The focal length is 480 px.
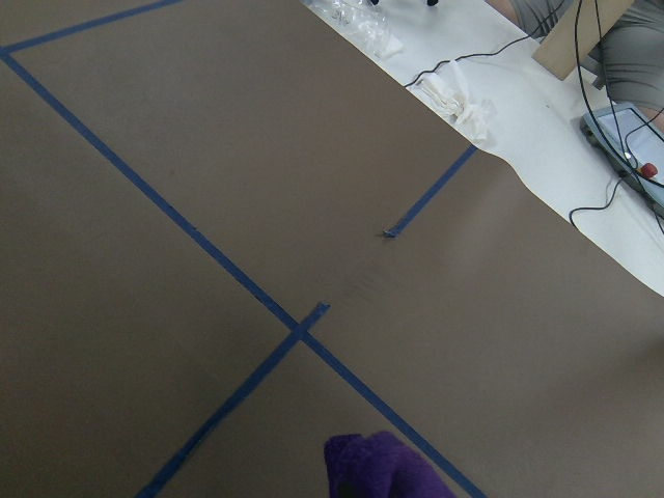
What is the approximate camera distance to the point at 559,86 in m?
1.046

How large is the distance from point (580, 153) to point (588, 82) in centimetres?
28.8

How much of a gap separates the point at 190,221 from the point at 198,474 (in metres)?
0.215

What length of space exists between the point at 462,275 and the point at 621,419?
20.3cm

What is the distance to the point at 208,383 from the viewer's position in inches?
14.42

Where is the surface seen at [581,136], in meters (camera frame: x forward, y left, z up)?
(0.957, -0.494, 0.229)

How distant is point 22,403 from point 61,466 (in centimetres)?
5.2

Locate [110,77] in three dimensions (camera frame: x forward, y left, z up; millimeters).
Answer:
(511, 235, 185)

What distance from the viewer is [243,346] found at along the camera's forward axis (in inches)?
15.39

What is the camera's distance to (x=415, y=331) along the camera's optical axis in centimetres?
45.0

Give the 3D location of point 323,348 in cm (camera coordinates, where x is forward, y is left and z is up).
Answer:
(41.2, 0.8, -8.2)

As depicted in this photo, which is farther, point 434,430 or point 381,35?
point 381,35

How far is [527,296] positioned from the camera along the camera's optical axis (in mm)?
518

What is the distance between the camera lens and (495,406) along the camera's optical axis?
16.96 inches

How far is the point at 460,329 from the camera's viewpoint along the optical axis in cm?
46.6

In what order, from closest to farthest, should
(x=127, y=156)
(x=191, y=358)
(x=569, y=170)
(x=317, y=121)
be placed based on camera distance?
(x=191, y=358), (x=127, y=156), (x=317, y=121), (x=569, y=170)

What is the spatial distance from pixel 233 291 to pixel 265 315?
35mm

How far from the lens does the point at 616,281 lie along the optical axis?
1.890ft

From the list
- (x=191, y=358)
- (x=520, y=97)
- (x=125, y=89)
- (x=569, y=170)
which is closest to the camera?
(x=191, y=358)

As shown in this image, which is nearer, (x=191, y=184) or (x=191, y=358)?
(x=191, y=358)

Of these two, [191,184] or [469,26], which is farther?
[469,26]

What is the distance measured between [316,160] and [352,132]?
0.246 ft

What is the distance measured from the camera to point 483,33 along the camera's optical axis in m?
1.063
